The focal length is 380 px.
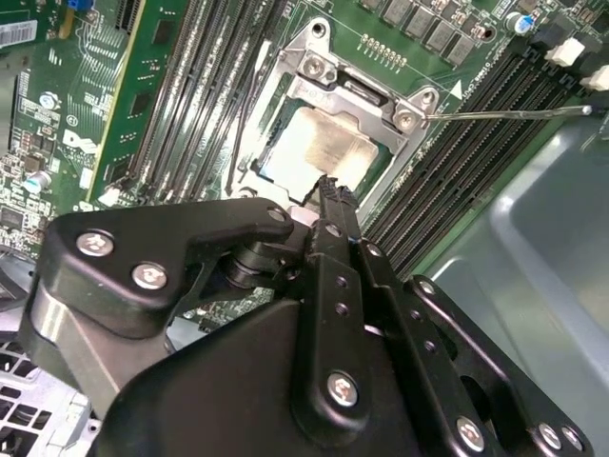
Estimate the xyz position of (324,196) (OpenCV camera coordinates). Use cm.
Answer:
(0.9, -1.2, 15.2)

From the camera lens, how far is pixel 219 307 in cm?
24.1

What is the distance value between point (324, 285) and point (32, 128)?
170 millimetres

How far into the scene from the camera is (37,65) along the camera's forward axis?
161mm

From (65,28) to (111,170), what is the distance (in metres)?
0.06

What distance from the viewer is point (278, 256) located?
11.0 centimetres

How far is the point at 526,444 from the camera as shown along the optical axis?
76 millimetres

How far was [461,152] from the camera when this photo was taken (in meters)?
0.18

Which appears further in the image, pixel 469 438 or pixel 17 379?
pixel 17 379

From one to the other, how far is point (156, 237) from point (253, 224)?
30 mm

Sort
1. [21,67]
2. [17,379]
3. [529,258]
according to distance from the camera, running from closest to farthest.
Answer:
[21,67]
[529,258]
[17,379]

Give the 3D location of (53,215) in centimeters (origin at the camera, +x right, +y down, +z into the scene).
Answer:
(-13.6, -0.6, 20.4)

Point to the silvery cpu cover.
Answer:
(366, 100)

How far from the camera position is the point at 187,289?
93 millimetres

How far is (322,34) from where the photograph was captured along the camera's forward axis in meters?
0.15

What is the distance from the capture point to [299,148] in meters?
0.17

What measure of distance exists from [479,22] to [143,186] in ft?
0.54

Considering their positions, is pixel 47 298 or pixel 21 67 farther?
pixel 21 67
